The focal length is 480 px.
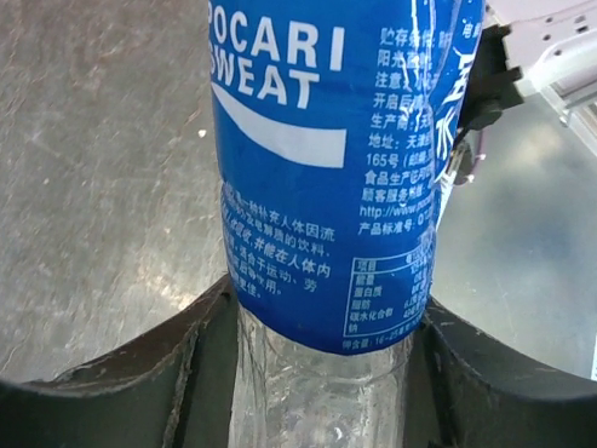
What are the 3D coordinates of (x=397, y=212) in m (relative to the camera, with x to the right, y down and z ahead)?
(0.017, -0.002, 0.081)

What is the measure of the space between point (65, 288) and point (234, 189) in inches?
12.34

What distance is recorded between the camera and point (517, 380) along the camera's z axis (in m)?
0.069

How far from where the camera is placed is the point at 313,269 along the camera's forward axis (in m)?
0.087

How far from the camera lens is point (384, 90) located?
0.235 ft

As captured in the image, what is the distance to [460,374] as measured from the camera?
7.6 cm

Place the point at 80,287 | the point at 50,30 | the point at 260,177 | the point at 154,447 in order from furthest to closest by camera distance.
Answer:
the point at 50,30 > the point at 80,287 > the point at 260,177 > the point at 154,447

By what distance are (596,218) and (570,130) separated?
15.8cm

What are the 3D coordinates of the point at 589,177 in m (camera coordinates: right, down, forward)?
(0.497, -0.080, 0.781)

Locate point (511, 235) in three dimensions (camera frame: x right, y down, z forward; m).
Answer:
(0.291, 0.016, 0.634)

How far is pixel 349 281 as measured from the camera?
8.7cm

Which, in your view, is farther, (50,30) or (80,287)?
(50,30)

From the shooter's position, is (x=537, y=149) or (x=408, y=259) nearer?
(x=408, y=259)

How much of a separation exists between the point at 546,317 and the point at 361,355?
631 millimetres

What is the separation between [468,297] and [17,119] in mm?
490

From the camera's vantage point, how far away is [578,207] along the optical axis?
2.434 ft

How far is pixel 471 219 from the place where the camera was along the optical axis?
600 millimetres

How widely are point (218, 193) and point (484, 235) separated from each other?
36.0cm

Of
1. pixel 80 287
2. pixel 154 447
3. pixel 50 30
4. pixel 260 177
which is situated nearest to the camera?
pixel 154 447

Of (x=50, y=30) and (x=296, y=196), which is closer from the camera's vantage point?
(x=296, y=196)

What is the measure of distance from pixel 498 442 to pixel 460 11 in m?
0.064

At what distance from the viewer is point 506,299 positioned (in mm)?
598

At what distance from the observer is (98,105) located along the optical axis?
399 mm
